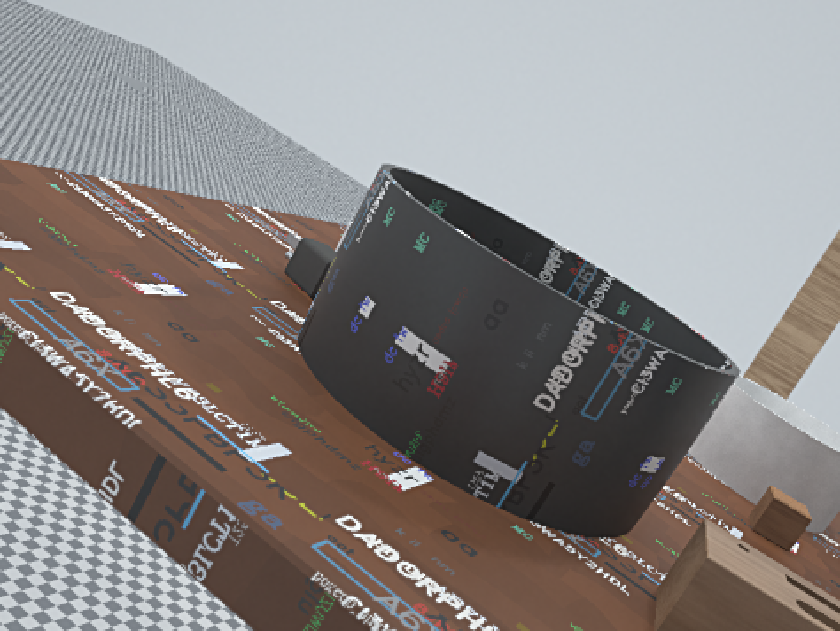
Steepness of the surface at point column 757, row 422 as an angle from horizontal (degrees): 89
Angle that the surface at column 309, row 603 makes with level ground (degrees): 90
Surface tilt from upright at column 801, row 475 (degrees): 1
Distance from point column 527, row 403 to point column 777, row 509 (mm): 274
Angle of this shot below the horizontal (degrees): 12
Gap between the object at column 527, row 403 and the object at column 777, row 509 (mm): 113
